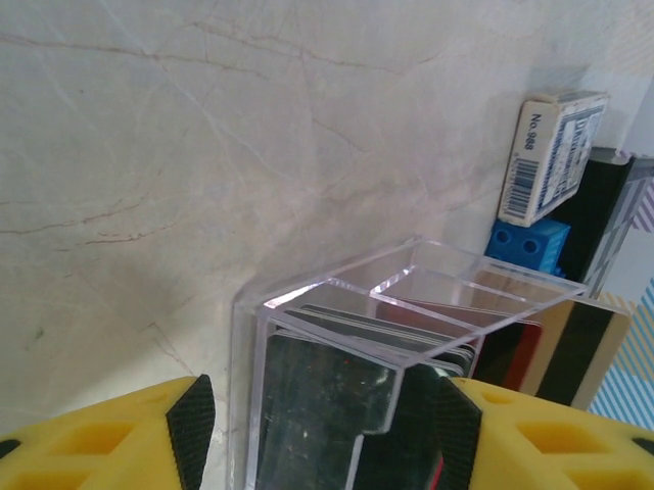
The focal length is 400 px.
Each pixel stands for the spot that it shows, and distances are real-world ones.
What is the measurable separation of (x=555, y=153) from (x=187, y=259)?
202 millimetres

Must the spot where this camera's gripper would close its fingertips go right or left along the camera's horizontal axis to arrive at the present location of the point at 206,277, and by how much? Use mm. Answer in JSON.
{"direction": "left", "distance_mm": 30}

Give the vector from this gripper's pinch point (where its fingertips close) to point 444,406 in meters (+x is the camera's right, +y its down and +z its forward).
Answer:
(0.026, 0.000, -0.005)

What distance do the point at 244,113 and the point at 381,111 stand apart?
2.06 inches

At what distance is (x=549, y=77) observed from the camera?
218 millimetres

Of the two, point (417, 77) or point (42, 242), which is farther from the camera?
point (417, 77)

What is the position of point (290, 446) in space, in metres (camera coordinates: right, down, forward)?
(-0.010, 0.064, 0.127)

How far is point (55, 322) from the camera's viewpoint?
0.266 feet

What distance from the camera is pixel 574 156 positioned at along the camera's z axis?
0.24m

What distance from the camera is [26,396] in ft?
0.27

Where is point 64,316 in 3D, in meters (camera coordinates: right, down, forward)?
(-0.053, 0.015, 0.082)

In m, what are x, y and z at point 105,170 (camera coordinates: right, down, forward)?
(-0.042, -0.015, 0.077)

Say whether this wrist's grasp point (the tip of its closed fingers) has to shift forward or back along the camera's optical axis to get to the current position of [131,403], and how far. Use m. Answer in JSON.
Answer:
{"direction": "back", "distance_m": 0.019}

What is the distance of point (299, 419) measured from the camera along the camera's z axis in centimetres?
12.2

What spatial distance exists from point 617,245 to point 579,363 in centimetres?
30.3

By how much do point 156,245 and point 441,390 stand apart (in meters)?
0.07

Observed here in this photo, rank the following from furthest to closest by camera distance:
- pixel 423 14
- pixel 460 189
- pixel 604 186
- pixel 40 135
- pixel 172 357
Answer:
pixel 604 186 > pixel 460 189 > pixel 423 14 > pixel 172 357 > pixel 40 135

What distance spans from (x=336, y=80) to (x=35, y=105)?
7.2cm

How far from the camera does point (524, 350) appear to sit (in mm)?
141

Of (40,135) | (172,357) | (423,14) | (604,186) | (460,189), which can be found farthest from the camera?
(604,186)

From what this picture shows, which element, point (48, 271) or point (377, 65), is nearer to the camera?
point (48, 271)

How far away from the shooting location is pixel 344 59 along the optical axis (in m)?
0.11

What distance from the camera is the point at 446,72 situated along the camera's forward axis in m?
0.15

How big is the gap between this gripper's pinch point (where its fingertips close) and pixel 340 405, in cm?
2.4

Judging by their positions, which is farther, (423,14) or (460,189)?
(460,189)

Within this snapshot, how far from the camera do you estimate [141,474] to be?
0.06 meters

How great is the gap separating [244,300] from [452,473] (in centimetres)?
6.8
